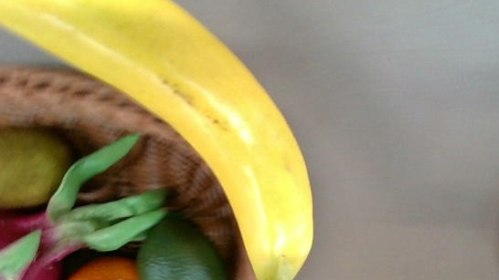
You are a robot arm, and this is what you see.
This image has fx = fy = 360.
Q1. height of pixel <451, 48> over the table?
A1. Roughly 0.000 m.

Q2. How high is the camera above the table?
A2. Roughly 0.275 m.

